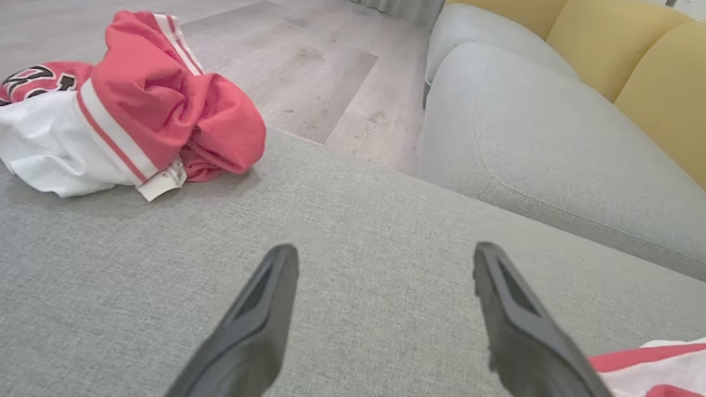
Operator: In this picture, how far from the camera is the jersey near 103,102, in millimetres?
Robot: 269 mm.
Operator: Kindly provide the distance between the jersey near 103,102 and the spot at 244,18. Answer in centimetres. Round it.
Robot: 204 cm.
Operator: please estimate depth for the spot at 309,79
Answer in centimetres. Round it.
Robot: 173 cm.
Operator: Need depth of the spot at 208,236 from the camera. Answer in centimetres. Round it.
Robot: 28 cm.
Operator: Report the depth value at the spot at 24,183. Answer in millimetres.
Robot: 284 mm.
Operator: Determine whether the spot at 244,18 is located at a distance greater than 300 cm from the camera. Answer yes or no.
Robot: No.
